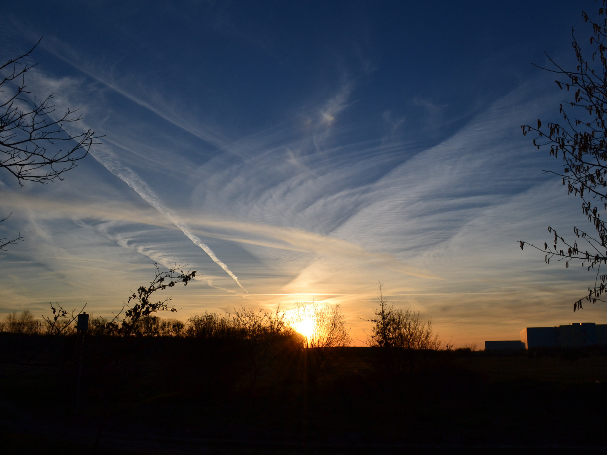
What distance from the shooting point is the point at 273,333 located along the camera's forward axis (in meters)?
25.4

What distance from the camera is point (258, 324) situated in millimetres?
25184

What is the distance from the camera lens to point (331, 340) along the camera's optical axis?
28.6m

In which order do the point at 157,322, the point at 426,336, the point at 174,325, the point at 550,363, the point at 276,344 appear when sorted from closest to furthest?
the point at 157,322, the point at 174,325, the point at 426,336, the point at 276,344, the point at 550,363

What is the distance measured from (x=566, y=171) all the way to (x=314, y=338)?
2458 centimetres

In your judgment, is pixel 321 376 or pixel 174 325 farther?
pixel 321 376

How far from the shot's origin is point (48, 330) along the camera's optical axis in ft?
20.7

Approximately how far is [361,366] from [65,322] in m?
36.7

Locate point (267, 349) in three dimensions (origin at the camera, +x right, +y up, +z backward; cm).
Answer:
(-210, -722, -2460)

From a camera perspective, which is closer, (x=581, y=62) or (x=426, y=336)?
(x=581, y=62)

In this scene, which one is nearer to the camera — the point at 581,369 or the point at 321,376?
the point at 321,376

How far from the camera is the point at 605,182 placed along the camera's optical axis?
5278 mm

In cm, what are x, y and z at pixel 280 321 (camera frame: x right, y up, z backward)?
(-141, -593, -2617)

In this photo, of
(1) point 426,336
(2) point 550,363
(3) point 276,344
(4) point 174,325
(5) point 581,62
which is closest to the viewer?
(5) point 581,62

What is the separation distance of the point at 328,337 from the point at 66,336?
76.4 feet

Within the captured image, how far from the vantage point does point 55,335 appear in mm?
5852

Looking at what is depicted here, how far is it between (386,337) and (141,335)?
12422 mm

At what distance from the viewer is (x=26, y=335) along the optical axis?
5.98 meters

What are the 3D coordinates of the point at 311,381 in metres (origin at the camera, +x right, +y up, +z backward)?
(0.57, -10.43, -27.95)

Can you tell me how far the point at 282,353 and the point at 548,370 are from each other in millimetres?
26977

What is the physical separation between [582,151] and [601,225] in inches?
39.4

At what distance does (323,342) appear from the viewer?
28.6m

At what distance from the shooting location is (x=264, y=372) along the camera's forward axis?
28.1 metres
